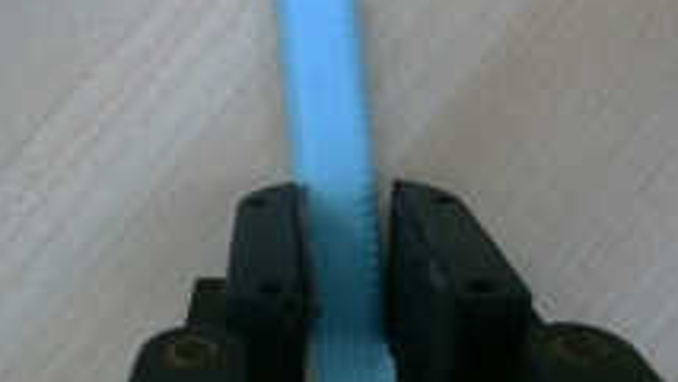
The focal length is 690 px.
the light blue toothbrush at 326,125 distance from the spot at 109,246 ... 0.039 metres
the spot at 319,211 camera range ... 0.094 metres
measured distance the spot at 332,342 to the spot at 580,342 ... 0.035 metres
